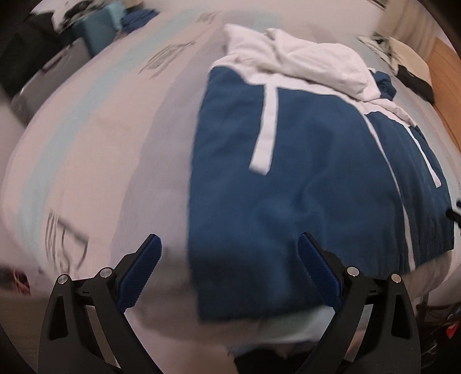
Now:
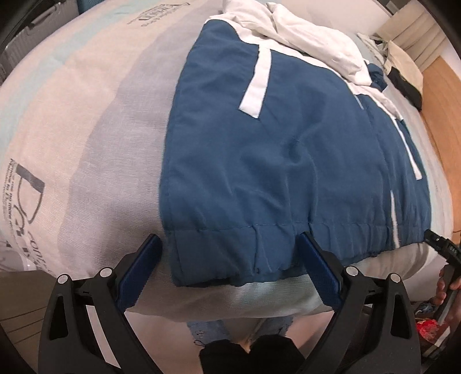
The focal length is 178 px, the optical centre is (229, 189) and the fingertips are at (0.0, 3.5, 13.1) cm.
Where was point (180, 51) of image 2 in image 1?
[191, 106]
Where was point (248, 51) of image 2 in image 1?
[254, 98]
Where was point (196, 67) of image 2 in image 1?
[207, 129]
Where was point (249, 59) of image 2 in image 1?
[256, 107]
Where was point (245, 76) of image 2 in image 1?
[253, 130]
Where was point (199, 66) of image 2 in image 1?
[210, 128]
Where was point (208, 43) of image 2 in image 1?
[215, 99]
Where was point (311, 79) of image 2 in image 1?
[318, 114]
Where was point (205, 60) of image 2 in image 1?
[214, 120]
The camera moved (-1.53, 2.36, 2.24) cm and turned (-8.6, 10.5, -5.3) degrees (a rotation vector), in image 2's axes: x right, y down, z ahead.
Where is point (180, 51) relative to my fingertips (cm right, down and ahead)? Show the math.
In image 1: (191, 106)
Lens distortion: too large to triangulate
Depth by eye ≈ 16.3 cm
Right of the camera ≈ -6.0 cm
Down from the camera ≈ -17.1 cm
From the fingertips = (right, down, depth) − fingertips = (-6.0, -17.1, 16.3) − (0.0, 3.5, 13.1) = (-6.0, -20.6, 3.2) cm
Between the fingers? no
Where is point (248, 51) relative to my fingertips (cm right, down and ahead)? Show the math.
In image 1: (254, 98)
Lens distortion: large, but it mostly cancels out here
With the camera's turn undone = (254, 98) rotated by (8.6, -10.5, 5.3) degrees = (232, 64)
Shift in x = 232 − 248 = -16 px
Pixels from centre = 232 − 229 = 3 px
Depth = (focal length × move right − pixels from centre × move ahead) / shift = (178 × (-1.53) − 3 × 2.24) / (-16) = (-272.34 − 6.72) / (-16) = -279.06 / (-16) = 17.4 cm
Right of the camera ≈ 2.4 cm
Down from the camera ≈ -17.5 cm
From the fingertips = (right, down, depth) − fingertips = (2.4, -17.5, 17.4) − (0.0, 3.5, 13.1) = (2.4, -21.0, 4.3) cm
Between the fingers? no
